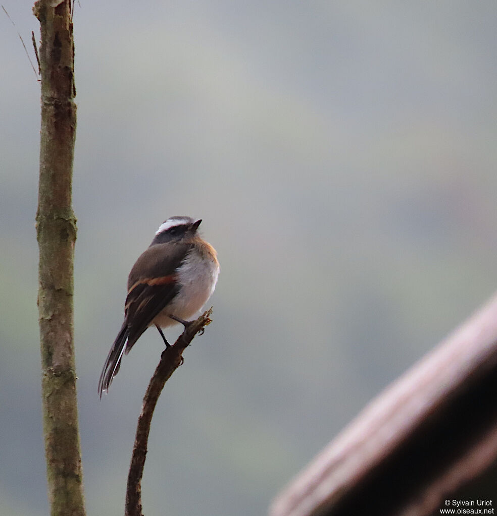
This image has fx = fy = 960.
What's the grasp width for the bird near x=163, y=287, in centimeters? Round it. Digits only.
5
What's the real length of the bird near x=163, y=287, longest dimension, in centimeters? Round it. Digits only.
12
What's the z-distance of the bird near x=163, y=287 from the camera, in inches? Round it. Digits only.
22
